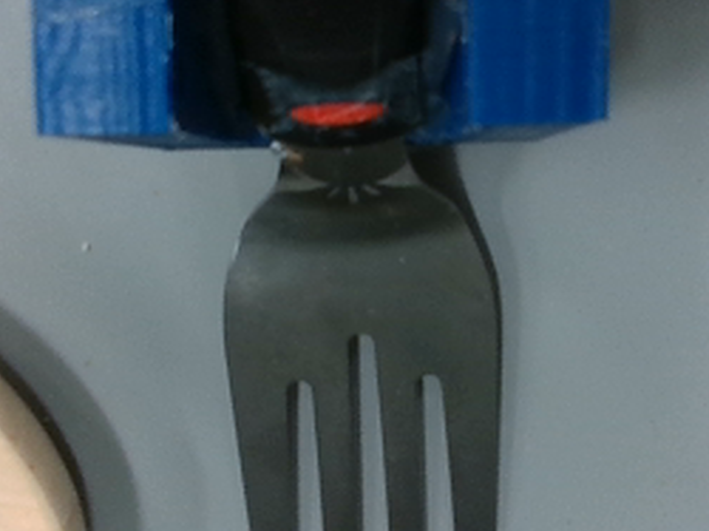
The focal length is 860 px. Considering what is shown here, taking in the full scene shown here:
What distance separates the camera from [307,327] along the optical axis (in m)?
0.134

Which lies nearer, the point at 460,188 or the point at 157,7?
the point at 157,7

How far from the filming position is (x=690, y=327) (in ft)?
0.446

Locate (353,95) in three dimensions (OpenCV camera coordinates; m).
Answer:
(0.000, -0.017, 0.087)

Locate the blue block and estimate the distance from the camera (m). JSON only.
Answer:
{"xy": [117, 29], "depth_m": 0.075}

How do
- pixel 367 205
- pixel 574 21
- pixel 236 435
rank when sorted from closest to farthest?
1. pixel 574 21
2. pixel 367 205
3. pixel 236 435

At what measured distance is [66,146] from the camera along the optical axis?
0.421 feet

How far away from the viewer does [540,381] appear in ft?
0.462

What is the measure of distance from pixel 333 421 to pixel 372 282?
0.088 ft

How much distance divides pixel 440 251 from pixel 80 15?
6.6 centimetres

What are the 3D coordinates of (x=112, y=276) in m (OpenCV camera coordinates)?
(-0.037, 0.002, 0.136)

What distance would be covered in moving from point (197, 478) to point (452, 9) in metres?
0.099

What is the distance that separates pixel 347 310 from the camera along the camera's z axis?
0.132 m

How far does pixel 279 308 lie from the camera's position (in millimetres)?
132

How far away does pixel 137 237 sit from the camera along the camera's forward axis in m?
0.133

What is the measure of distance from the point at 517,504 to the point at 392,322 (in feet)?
0.142

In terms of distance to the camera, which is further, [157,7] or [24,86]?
[24,86]

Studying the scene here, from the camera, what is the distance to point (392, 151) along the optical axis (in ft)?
0.341
